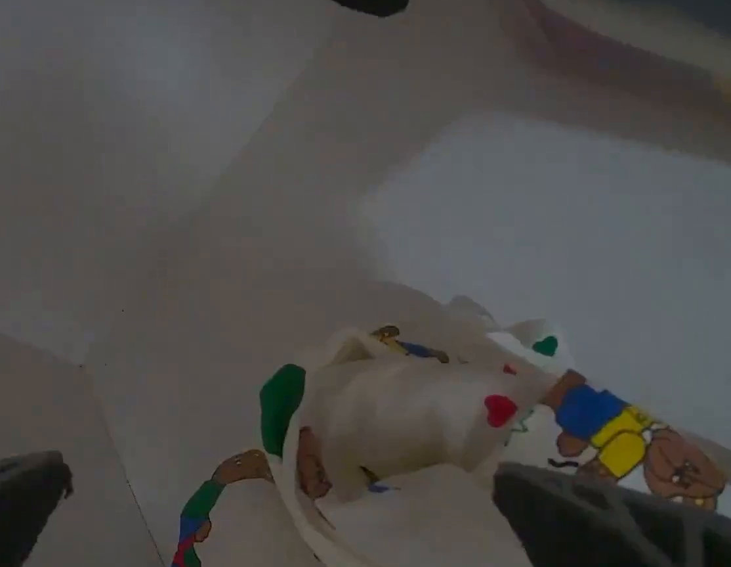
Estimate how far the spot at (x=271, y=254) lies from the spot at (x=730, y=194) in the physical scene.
265 millimeters
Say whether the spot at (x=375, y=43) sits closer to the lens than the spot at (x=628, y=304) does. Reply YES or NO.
NO
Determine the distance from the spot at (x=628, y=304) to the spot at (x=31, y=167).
373 millimeters
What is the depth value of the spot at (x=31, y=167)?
407 millimeters
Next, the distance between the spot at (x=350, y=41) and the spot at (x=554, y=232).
255 millimeters
